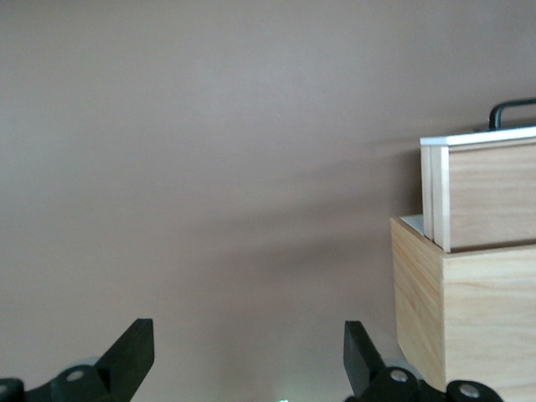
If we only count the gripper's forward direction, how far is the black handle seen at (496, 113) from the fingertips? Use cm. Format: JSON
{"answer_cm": 26.9}
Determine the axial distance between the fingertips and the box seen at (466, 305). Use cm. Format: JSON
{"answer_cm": 24.2}
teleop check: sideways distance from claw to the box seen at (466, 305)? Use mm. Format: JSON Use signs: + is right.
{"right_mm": 261}
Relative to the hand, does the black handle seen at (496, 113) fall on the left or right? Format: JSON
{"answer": "right"}
